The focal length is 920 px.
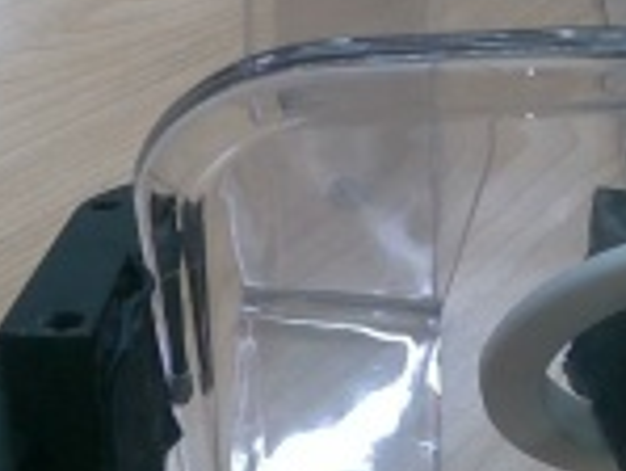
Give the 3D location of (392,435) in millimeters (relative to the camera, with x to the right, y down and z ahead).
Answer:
(18, 45, 202)

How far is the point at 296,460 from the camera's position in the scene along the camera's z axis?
19.8 cm

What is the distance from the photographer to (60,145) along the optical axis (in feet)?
0.830

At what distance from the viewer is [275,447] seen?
0.655 feet

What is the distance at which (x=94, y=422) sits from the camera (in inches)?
3.15

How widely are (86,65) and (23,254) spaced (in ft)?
0.230

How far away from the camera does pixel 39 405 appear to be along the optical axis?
0.261 feet

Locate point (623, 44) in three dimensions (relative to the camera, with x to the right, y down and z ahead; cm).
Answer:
(2.7, -1.7, 8.0)

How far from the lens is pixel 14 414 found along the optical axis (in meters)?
0.080

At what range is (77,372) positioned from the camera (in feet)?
0.258

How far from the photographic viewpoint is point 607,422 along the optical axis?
0.105 metres

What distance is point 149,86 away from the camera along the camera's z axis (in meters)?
0.267

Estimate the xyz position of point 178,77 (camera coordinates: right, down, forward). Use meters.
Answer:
(-0.039, -0.046, 0.270)
